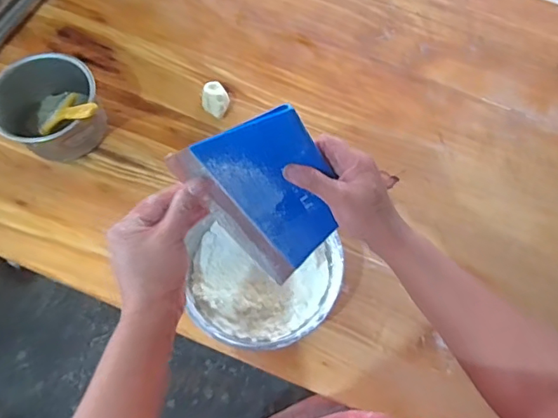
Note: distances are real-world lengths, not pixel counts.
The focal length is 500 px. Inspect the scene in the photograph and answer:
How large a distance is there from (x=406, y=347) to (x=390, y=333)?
0.087 ft

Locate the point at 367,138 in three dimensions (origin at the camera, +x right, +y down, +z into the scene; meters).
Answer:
(0.137, -0.110, 0.751)

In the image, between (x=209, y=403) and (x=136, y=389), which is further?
(x=209, y=403)

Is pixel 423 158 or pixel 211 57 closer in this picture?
pixel 423 158

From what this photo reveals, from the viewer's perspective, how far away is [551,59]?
81.5cm

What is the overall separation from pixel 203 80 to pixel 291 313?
390mm

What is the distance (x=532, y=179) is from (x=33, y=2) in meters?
0.881

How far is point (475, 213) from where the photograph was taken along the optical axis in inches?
28.27

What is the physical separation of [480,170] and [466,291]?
0.349 m

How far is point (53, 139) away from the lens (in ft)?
2.292

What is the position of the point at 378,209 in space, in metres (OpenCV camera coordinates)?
(0.097, 0.000, 0.475)

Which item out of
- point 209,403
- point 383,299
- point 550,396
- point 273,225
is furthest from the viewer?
point 209,403

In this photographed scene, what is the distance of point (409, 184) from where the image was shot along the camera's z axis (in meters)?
0.728

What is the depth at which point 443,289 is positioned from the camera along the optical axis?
17.88 inches

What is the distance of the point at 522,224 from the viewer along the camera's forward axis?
0.712 m

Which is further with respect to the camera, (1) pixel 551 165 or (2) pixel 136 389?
(1) pixel 551 165

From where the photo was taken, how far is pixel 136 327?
1.392 feet

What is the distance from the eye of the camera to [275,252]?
0.539 m

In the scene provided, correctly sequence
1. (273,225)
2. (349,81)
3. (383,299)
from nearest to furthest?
(273,225)
(383,299)
(349,81)

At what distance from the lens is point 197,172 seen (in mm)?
462

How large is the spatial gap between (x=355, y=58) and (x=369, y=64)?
2.5cm

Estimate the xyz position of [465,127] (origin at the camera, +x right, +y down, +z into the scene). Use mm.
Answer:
(298, -130, 762)

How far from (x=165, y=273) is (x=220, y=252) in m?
0.247
